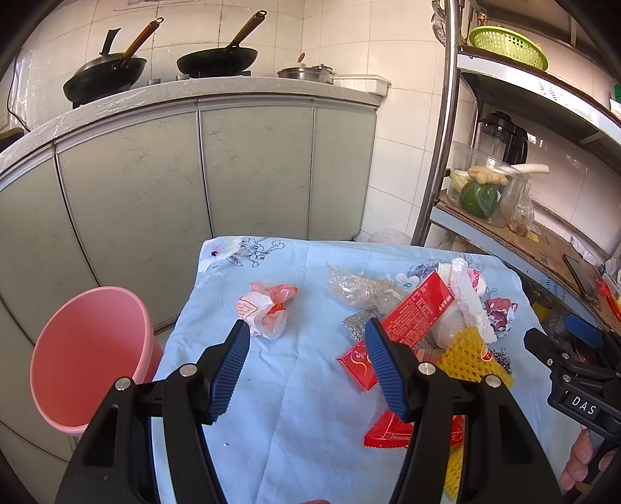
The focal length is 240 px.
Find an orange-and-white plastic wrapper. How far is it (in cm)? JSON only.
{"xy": [262, 307], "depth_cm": 22.3}
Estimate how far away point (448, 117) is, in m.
0.389
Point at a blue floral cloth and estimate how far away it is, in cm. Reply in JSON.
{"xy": [285, 441], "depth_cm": 15.5}
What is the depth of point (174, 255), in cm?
63.7
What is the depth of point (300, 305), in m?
0.281
